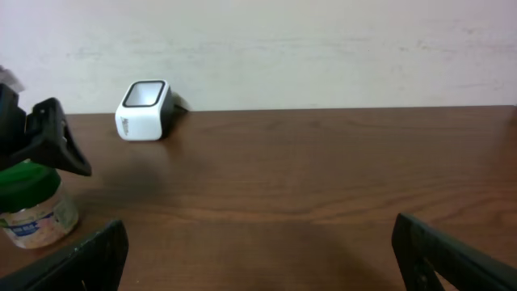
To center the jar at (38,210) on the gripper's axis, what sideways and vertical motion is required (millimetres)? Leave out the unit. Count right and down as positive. -234, 108
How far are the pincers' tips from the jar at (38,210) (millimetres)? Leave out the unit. 298
